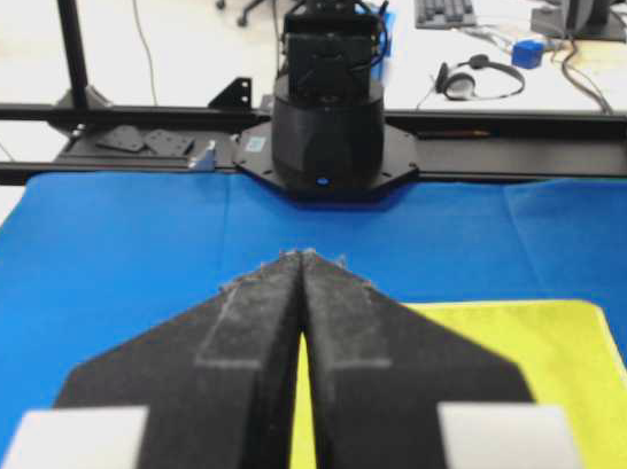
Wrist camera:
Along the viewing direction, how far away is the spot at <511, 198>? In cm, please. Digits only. 74.2
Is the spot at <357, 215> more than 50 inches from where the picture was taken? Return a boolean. false
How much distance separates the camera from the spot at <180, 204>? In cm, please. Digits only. 74.4
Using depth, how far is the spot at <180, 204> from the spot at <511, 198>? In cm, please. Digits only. 32.9
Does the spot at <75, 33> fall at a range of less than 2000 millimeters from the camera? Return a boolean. true
